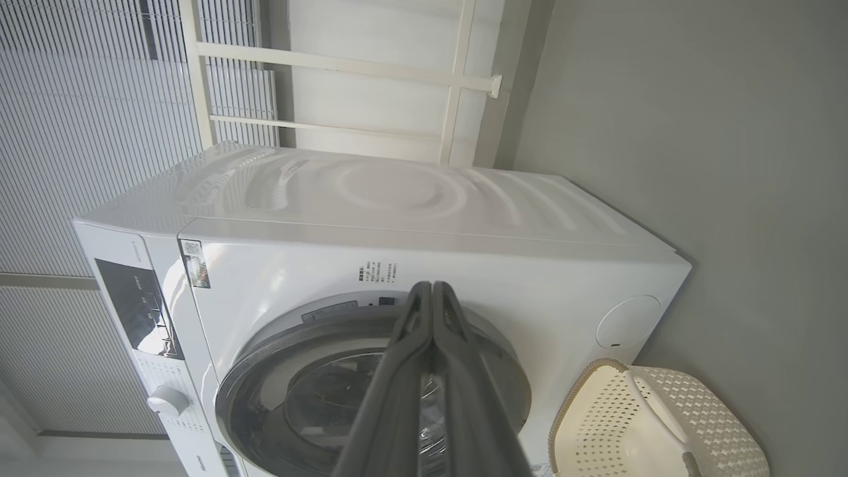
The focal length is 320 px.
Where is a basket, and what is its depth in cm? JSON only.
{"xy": [666, 423], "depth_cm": 35.3}
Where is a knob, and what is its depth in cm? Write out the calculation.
Position in the image: (166, 401)
Edges: (155, 389), (180, 414)
Span in pixels = √((180 - 155)² + (414 - 389)²) = 35 px
Actual span ≈ 5.2 cm
Depth = focal length · actual span / span in pixels = 320 · 5.2 / 35 = 47.5 cm
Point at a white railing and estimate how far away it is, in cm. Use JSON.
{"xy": [454, 80], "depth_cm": 99.5}
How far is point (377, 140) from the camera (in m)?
1.101
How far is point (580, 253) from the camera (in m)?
0.425
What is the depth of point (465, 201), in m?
0.534
